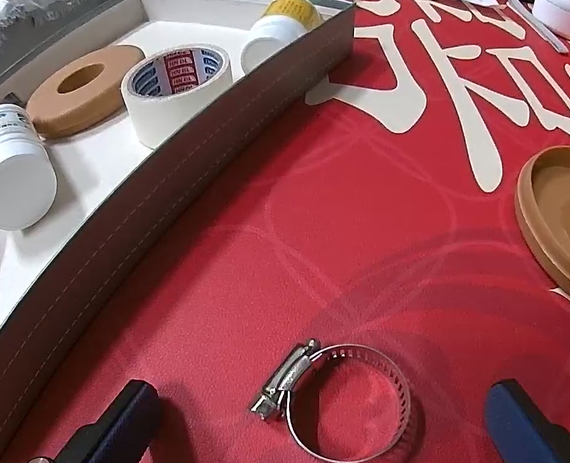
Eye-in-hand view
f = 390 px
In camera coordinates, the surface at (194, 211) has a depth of 15.5 centimeters.
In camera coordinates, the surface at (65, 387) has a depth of 11.4 centimeters.
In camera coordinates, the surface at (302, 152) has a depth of 17.0 centimeters.
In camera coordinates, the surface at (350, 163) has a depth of 16.4 centimeters.
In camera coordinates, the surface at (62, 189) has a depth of 16.8 centimeters.
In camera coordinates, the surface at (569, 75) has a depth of 21.7 centimeters.
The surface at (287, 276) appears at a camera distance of 13.4 centimeters.
